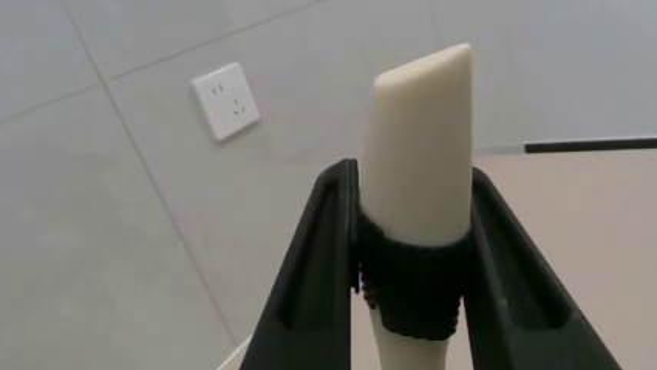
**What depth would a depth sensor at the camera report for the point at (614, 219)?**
75.3 cm

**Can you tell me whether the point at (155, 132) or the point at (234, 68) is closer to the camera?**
the point at (155, 132)

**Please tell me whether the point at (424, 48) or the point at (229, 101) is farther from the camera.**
the point at (424, 48)

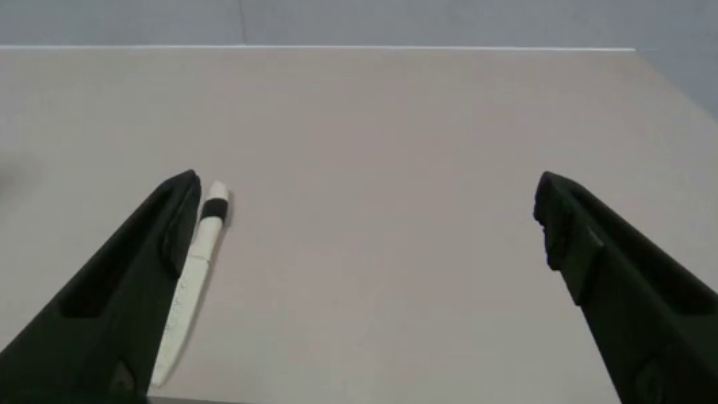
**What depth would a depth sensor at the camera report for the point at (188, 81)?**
50.4 cm

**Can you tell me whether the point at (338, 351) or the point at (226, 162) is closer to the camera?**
the point at (338, 351)

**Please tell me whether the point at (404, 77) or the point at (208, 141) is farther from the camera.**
the point at (404, 77)

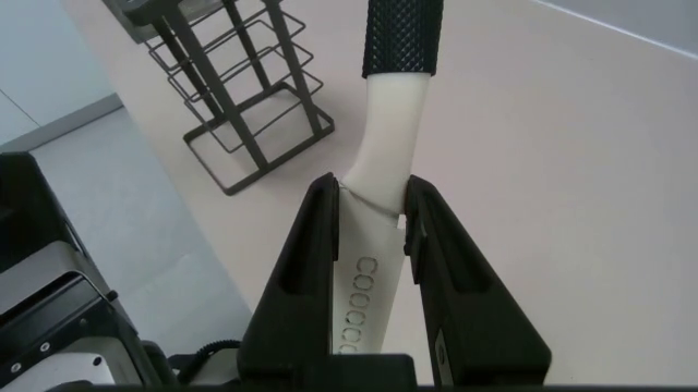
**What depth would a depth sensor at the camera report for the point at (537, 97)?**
35.3 cm

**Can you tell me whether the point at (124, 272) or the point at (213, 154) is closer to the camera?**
the point at (213, 154)

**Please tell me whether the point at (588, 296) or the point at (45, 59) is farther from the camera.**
the point at (45, 59)

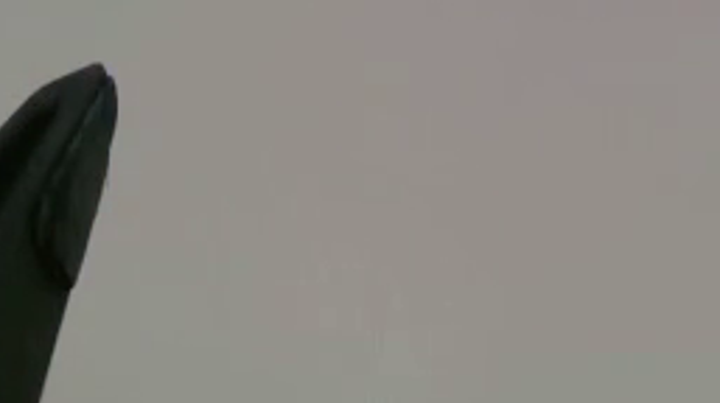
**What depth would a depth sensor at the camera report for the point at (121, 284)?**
33.3 cm

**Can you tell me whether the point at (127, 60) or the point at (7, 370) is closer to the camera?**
the point at (7, 370)

